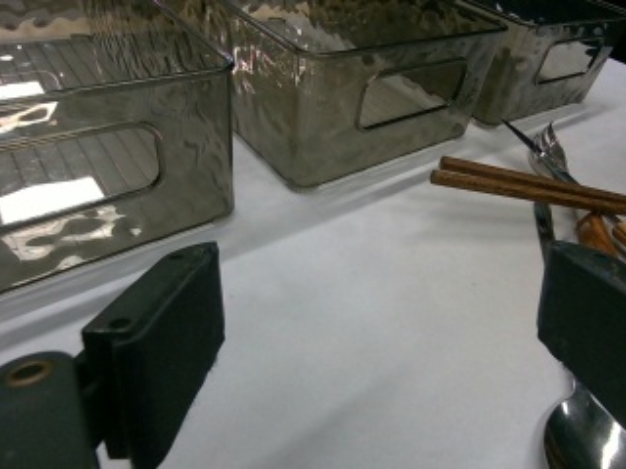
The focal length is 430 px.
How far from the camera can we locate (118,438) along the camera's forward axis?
0.221 feet

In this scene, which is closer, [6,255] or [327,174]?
[6,255]

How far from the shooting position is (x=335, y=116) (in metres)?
0.211

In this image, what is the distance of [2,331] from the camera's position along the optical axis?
0.160 m

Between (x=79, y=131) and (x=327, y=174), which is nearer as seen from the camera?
(x=79, y=131)

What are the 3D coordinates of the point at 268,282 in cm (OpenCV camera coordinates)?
(-1.9, 2.1, 18.7)

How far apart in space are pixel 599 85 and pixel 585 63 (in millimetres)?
105

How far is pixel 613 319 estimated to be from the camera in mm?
69

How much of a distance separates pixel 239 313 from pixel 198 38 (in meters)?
0.119

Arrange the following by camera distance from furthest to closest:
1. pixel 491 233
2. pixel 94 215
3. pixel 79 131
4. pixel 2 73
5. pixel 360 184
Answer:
pixel 2 73
pixel 360 184
pixel 491 233
pixel 94 215
pixel 79 131

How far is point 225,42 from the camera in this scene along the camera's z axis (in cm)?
23.8

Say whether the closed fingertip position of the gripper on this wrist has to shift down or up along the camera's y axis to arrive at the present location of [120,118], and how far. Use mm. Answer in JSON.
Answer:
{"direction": "up", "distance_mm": 48}

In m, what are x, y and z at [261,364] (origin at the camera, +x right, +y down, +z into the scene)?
(-0.019, 0.048, 0.158)

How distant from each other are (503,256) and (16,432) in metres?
0.209

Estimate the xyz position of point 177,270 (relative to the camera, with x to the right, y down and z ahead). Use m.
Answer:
(-0.025, 0.007, 0.082)

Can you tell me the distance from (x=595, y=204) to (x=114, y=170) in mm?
254

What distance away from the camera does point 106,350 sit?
64mm

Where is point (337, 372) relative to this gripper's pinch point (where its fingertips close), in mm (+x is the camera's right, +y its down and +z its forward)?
(-10, 44, 46)

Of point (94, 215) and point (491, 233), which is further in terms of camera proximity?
point (491, 233)

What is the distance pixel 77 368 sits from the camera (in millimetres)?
66

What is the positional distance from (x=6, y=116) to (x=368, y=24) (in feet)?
1.002

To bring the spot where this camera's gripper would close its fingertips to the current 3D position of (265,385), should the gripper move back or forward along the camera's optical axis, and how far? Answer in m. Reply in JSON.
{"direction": "forward", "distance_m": 0.040}

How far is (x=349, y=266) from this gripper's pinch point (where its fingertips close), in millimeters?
86

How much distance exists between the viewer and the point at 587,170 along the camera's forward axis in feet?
0.936

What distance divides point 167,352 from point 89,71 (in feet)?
1.030

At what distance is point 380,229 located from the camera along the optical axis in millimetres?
219

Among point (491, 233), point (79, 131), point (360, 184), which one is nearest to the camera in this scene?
point (79, 131)
